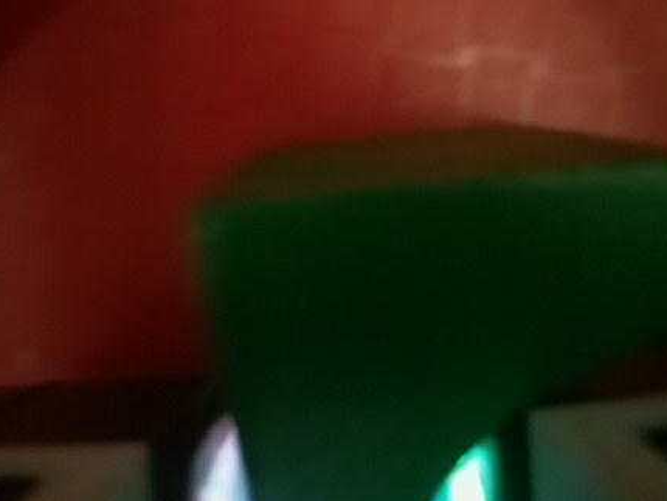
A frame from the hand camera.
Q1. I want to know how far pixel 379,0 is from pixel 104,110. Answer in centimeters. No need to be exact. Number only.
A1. 3

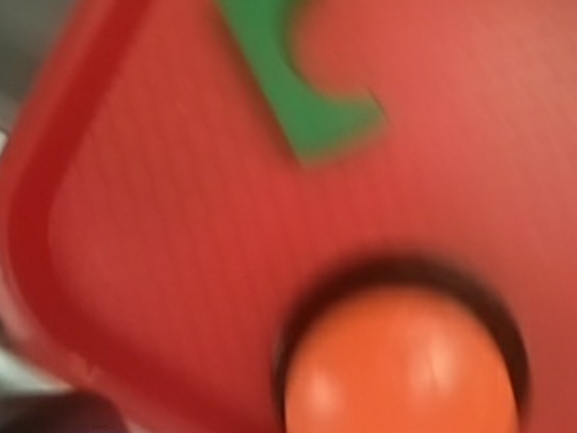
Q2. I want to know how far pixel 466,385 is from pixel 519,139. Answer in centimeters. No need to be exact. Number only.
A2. 8

